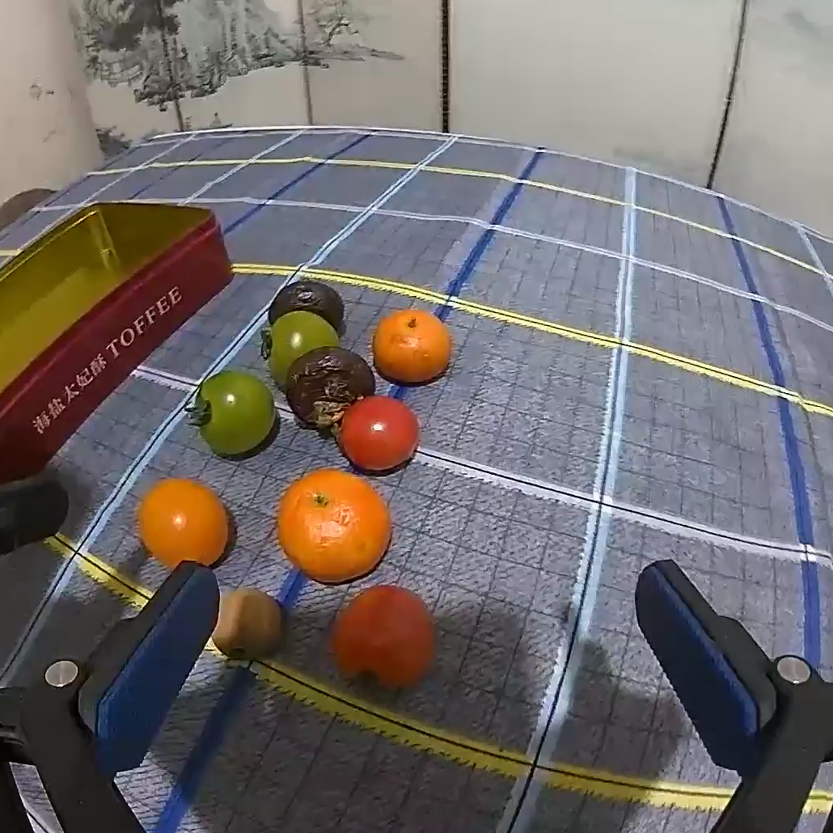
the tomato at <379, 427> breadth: 3 centimeters
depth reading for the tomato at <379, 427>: 19 centimeters
